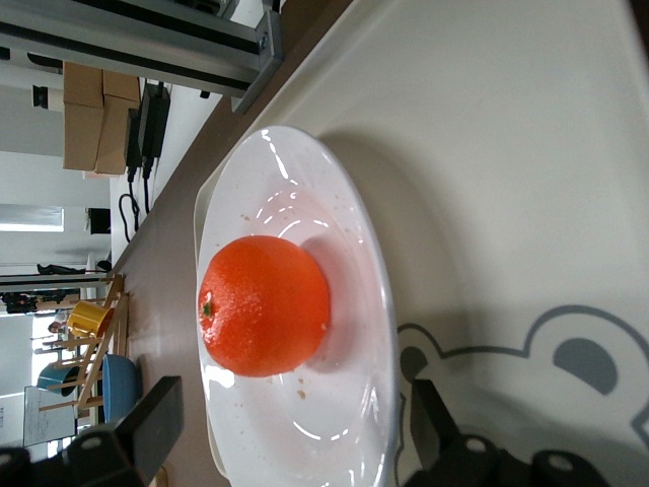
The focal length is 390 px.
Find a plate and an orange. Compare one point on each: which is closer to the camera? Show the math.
Plate: pixel (379, 304), depth ≈ 14.0 cm
Orange: pixel (265, 304), depth ≈ 18.0 cm
Comparison: 14.0 < 18.0
Closer to the camera: plate
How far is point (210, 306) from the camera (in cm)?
19.6
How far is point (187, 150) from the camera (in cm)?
50.3
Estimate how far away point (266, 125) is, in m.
0.28
